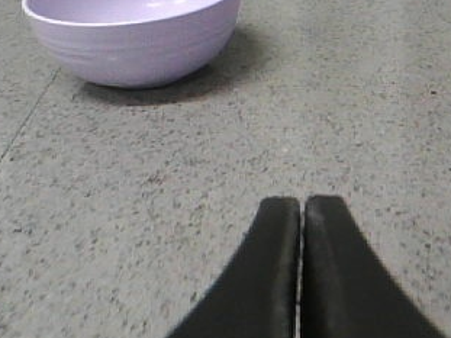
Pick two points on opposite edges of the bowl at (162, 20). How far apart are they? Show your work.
Actual span ≈ 11.5 cm
Edge pixels: (33, 29), (236, 16)
Span in the image = √((236 - 33)² + (29 - 16)²) = 203 px
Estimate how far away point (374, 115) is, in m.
0.396
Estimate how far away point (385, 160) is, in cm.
35.3
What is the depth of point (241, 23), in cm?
53.9
